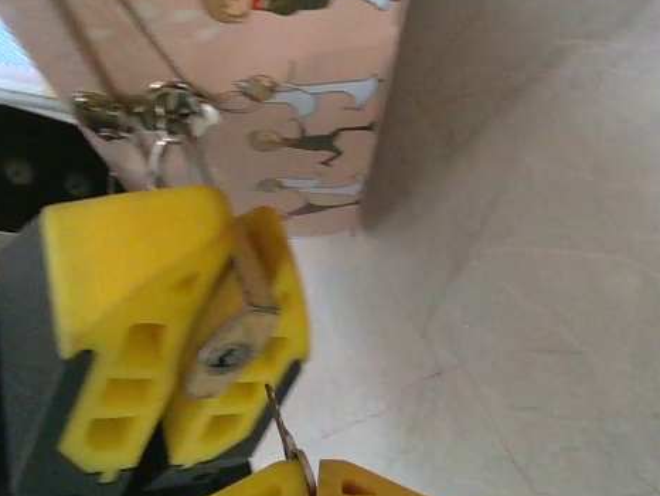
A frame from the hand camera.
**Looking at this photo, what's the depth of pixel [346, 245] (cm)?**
27.6 cm.

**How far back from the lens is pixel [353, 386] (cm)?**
25.6 cm.

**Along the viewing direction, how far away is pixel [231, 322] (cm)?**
10.3 cm.

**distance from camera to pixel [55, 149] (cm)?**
17.8 cm.

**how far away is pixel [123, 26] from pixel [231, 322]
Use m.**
0.067 m.

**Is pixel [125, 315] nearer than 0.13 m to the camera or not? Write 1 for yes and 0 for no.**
1

